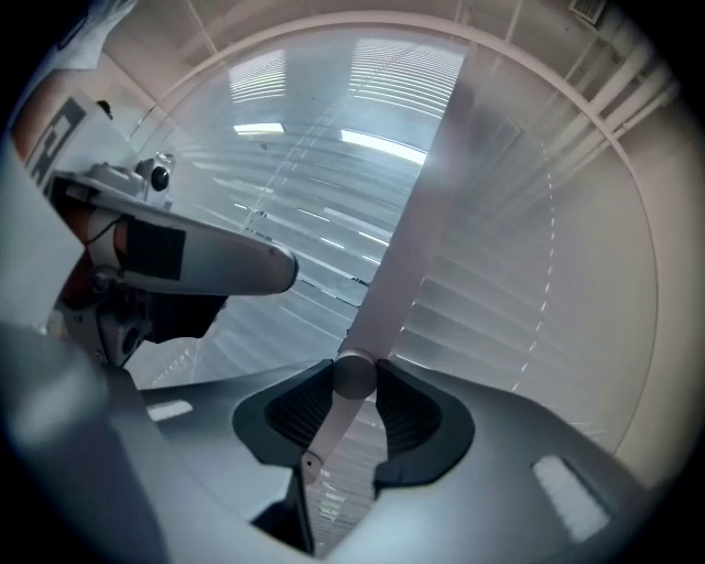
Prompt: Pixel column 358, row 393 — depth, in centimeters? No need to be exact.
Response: Approximately 10 cm.

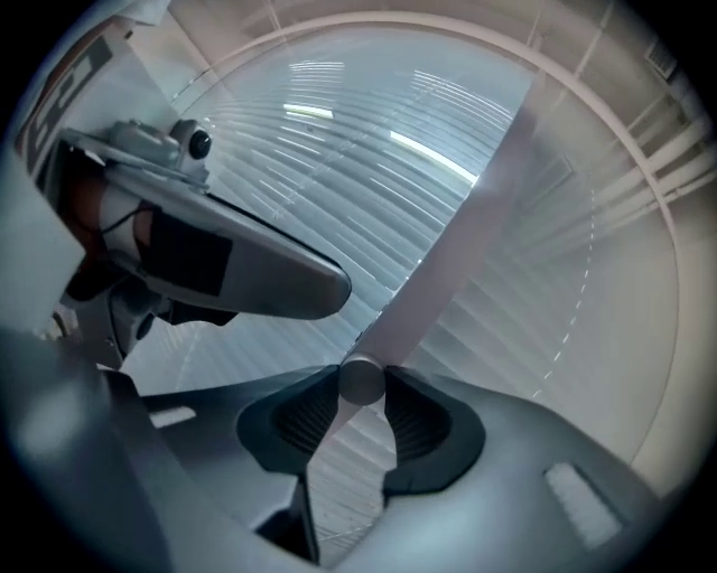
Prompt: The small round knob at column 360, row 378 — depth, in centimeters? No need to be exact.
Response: Approximately 10 cm.

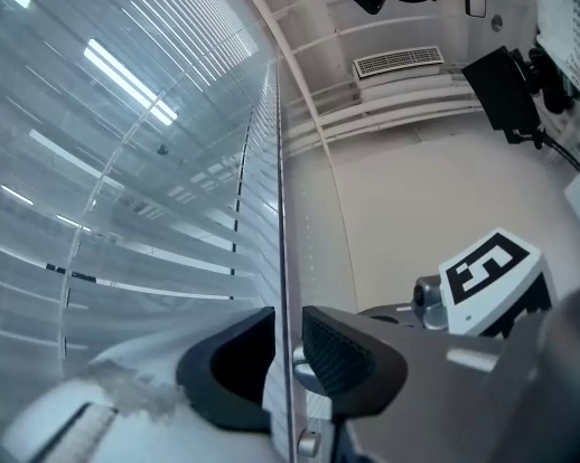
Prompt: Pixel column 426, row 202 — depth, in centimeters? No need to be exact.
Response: Approximately 139 cm.

